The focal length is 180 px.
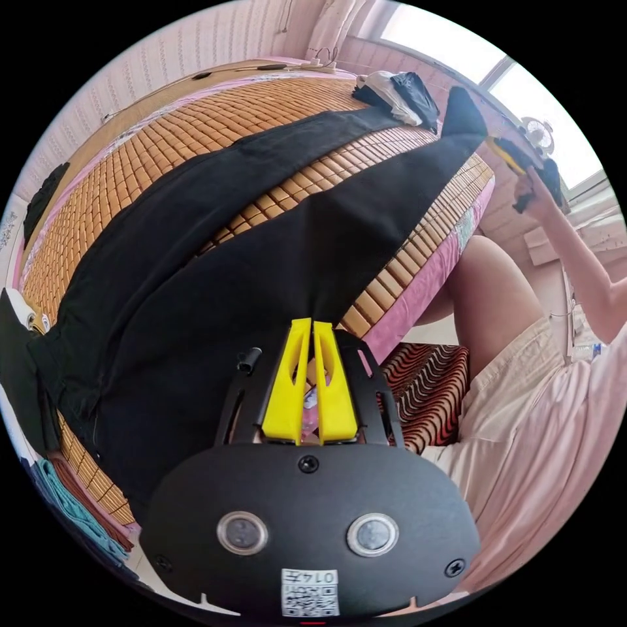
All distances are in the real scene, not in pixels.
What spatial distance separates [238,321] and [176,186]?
24.9cm

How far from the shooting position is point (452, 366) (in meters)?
0.277

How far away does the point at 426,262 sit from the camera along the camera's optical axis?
25.8 cm

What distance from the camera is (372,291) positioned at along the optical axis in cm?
23.1

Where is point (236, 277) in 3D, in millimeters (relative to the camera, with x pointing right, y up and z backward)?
(-83, 44, -181)

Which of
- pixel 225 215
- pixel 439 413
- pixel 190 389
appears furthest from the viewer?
pixel 439 413

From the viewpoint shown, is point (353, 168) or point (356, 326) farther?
point (353, 168)

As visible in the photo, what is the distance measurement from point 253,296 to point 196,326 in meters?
0.072

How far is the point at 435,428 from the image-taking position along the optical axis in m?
0.234

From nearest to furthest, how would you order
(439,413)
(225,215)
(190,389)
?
(190,389) < (225,215) < (439,413)

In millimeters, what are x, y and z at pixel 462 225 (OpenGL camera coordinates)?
(349, 223, -317)

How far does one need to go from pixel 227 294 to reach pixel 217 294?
0.012m

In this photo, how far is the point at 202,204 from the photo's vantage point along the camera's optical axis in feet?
0.634

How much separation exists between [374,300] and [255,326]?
0.148 meters

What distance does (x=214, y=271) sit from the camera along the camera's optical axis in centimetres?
17.7

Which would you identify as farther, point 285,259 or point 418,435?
point 418,435

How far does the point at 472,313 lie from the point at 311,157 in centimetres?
42.1

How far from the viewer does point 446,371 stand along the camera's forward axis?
28.3cm

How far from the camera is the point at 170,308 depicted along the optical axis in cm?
16.5

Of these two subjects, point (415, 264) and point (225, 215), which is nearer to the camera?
point (225, 215)

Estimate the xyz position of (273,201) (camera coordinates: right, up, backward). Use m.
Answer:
(-0.060, 0.170, -0.229)

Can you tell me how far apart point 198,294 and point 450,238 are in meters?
0.439

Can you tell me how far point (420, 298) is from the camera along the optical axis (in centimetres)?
26.8
